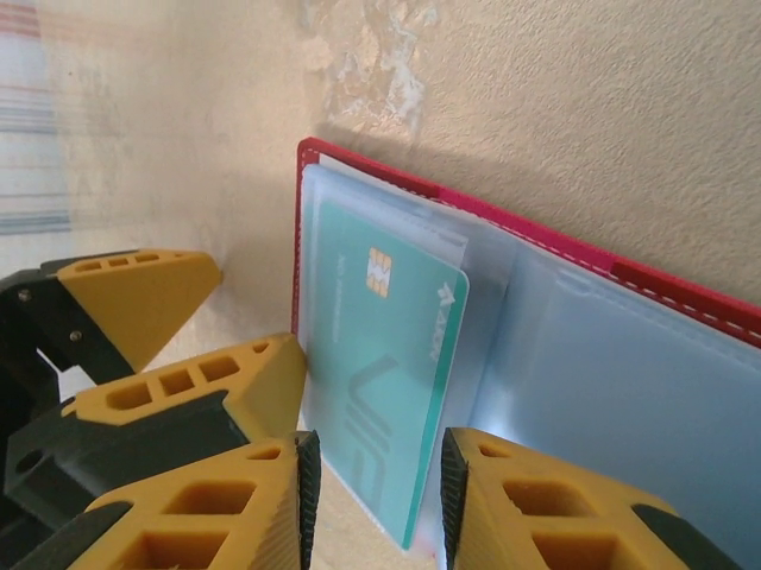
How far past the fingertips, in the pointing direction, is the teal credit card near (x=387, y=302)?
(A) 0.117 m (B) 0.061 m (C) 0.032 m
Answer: C
